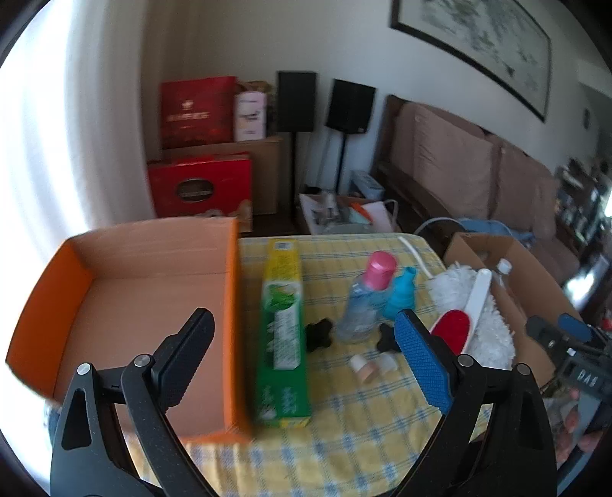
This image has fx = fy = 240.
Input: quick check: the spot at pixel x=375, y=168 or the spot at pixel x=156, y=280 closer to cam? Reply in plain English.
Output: Closer: the spot at pixel x=156, y=280
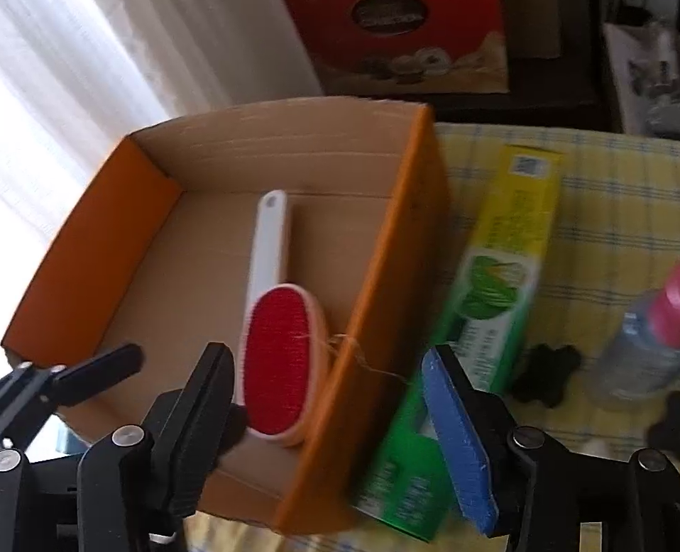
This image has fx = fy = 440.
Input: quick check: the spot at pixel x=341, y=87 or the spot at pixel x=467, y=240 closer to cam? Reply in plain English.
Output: Closer: the spot at pixel x=467, y=240
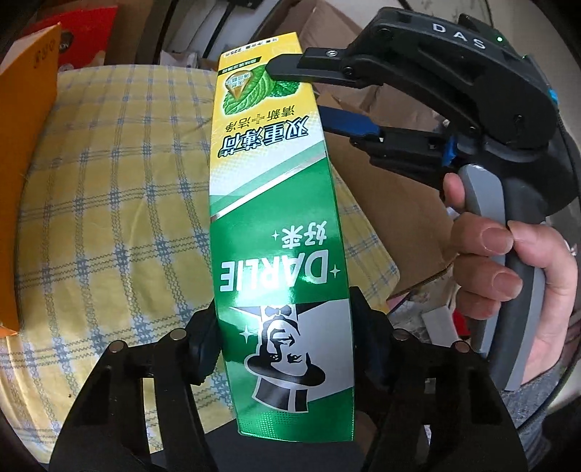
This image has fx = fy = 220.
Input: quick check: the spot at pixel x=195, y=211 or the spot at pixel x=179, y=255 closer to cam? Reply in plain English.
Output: Closer: the spot at pixel x=179, y=255
